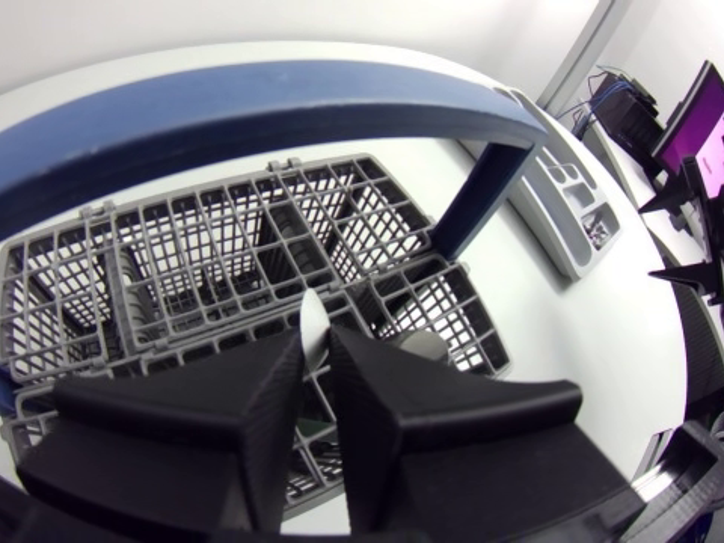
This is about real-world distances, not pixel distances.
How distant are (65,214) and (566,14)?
4.595ft

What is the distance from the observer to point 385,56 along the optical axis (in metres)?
0.581

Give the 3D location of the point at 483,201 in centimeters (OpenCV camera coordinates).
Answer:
(5.2, -2.9, 13.7)

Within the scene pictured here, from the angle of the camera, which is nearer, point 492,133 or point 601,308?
point 492,133

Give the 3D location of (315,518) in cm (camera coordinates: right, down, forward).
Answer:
(-2.5, 17.1, 18.9)

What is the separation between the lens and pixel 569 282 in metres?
0.405

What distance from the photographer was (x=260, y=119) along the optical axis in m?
0.042

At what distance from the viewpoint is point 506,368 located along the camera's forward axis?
0.506 feet

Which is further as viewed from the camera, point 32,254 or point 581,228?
point 581,228

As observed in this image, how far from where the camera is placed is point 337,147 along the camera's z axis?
1.248 ft

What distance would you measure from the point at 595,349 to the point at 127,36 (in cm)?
81.0

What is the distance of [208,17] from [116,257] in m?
0.514

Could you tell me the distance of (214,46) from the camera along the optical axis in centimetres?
43.1

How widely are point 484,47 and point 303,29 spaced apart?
1.884ft

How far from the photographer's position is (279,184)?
166 millimetres

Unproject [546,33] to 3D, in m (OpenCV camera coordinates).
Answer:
(0.663, -0.771, 0.825)

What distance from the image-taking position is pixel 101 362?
95 mm

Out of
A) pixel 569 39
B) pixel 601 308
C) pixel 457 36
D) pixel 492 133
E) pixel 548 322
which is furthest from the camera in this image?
pixel 569 39

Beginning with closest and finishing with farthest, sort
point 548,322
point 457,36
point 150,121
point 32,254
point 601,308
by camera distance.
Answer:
point 150,121 < point 32,254 < point 548,322 < point 601,308 < point 457,36

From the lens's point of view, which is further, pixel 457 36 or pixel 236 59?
pixel 457 36

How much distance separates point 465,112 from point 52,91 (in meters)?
0.547

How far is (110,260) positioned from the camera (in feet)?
0.399

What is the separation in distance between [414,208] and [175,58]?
18.27 inches
